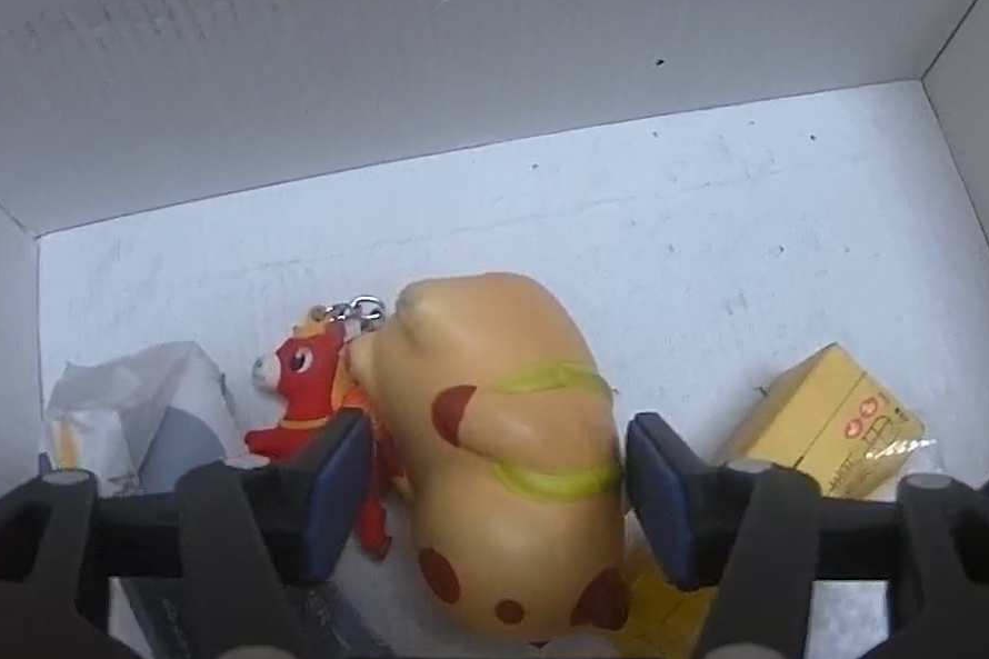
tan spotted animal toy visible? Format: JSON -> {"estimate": true}
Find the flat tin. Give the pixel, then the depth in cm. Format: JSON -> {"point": null, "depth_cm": null}
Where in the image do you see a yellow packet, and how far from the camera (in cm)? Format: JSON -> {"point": [837, 425], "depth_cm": 16}
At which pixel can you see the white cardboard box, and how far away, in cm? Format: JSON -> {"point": [467, 12], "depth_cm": 17}
